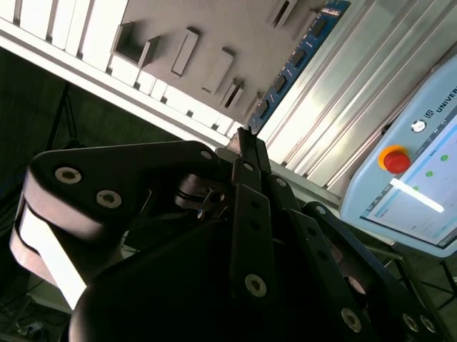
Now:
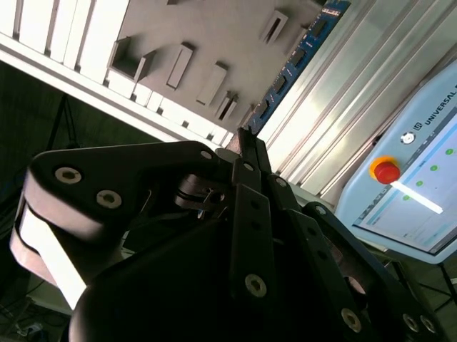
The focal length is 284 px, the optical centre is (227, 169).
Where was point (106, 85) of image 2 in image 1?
[109, 73]
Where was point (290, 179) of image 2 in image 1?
[296, 171]
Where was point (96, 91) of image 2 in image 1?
[98, 79]
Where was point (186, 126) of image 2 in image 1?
[190, 115]
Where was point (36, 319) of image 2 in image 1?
[36, 318]
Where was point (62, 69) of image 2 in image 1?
[64, 56]
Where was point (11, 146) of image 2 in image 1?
[11, 143]
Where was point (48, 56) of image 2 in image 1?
[50, 43]
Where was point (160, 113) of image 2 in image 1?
[164, 102]
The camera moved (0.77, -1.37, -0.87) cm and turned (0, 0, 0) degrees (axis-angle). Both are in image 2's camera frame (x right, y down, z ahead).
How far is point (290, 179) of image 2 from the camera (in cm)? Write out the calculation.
Same point in image 1: (296, 171)
Lens distortion: small
Without the rotation = (296, 171) rotated by (0, 0, 0) degrees = (296, 171)
Parallax in y = 171 - 179 = -8 px, too small to triangulate
Estimated depth: about 43.9 cm
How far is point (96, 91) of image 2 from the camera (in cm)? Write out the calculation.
Same point in image 1: (98, 79)
Lens distortion: small
Without the rotation = (98, 79) rotated by (0, 0, 0) degrees = (98, 79)
Parallax in y = 79 - 91 = -12 px
Pixels from centre = 79 - 169 = -90 px
Depth = (focal length * move down - pixels from centre * move ahead) / parallax = (284 * (-1.37) - (-90) * (-0.87)) / (-12) = (-389.08 - 78.3) / (-12) = -467.38 / (-12) = 38.9 cm
